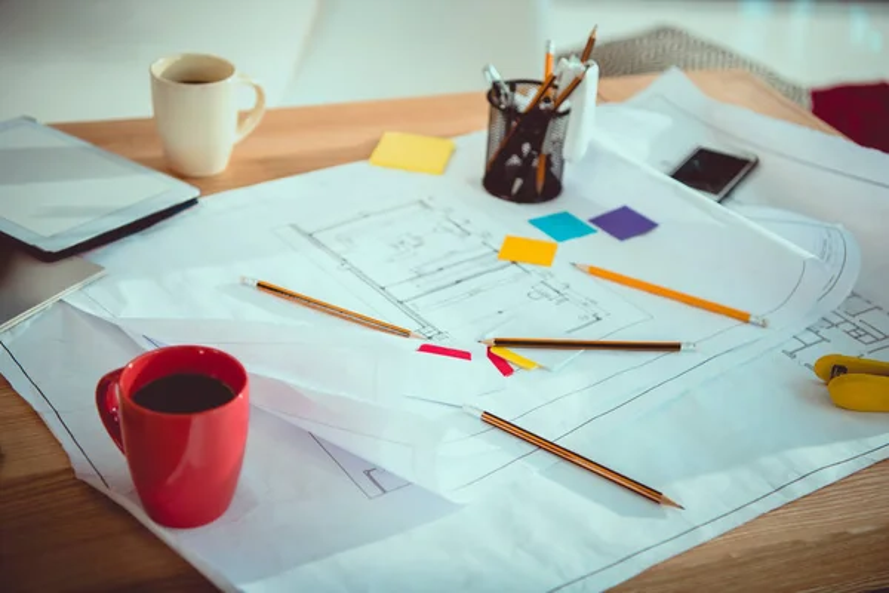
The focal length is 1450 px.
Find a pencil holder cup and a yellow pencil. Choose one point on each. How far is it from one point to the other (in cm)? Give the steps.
Pencil holder cup: at (523, 146), depth ≈ 124.0 cm
Yellow pencil: at (673, 295), depth ≈ 114.0 cm
Difference in the image plane ≈ 17.1 cm
Depth difference = 124.0 − 114.0 = 10.0 cm
Total distance = √(difference in the image plane² + depth difference²) = √(17.1² + 10.0²) = 19.8 cm
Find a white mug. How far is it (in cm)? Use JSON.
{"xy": [200, 111], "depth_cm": 120.9}
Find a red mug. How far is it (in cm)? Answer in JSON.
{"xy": [182, 435], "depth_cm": 86.5}
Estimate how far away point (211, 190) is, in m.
1.243
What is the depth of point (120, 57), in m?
1.600
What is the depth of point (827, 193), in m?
1.269
